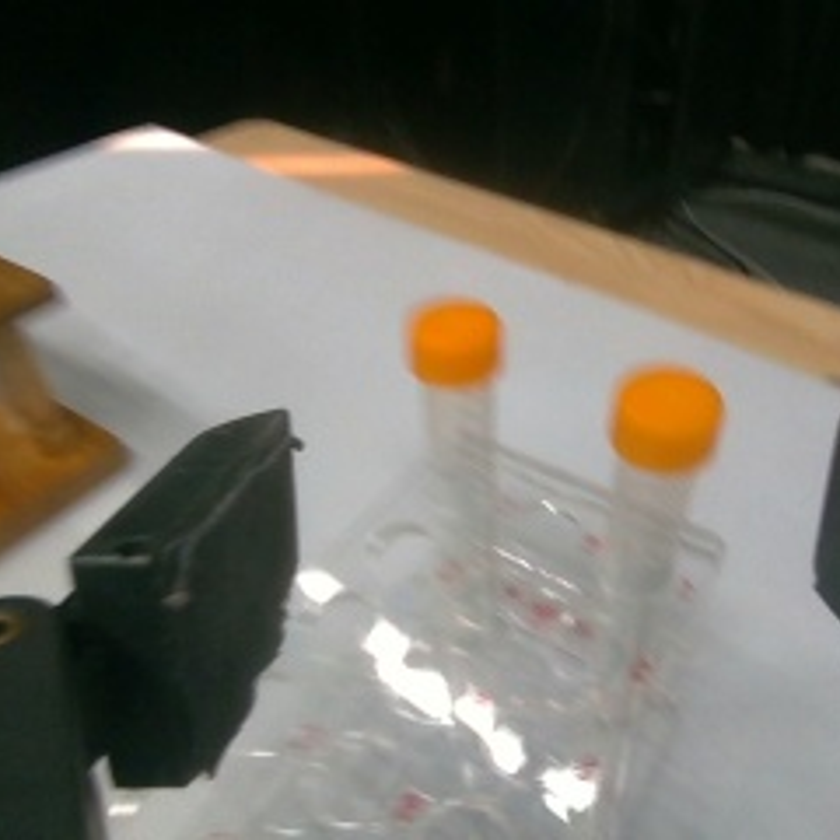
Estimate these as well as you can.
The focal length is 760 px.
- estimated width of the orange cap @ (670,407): 0.8 inches.
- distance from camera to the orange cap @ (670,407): 5.6 inches.
